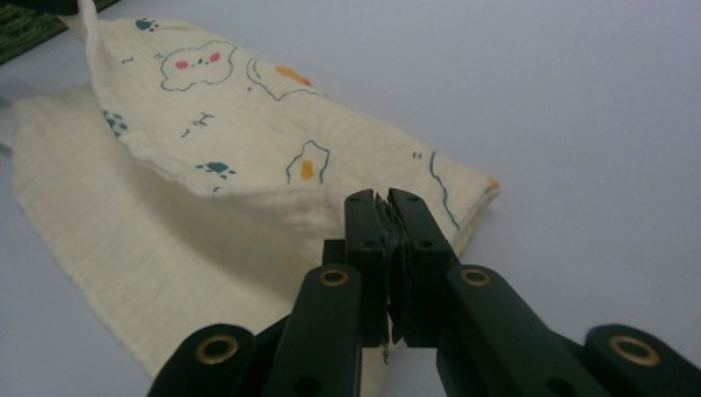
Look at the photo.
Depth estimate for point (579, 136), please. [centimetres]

~20.1 centimetres

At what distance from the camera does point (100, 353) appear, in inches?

~6.3 inches

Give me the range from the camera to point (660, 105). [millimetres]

~208 millimetres

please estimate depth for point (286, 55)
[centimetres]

~27.6 centimetres

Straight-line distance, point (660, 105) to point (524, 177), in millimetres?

~101 millimetres

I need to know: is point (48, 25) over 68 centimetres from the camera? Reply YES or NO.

NO

